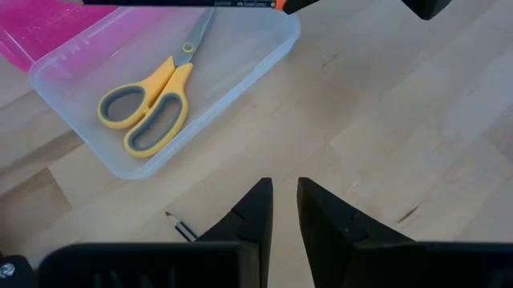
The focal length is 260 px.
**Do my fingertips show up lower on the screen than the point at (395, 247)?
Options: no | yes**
no

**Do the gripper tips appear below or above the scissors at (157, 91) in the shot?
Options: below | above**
below

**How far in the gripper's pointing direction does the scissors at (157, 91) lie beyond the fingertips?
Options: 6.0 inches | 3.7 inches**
6.0 inches

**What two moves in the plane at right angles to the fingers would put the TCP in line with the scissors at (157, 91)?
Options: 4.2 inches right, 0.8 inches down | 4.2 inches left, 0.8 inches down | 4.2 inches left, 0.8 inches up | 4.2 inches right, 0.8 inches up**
4.2 inches left, 0.8 inches up

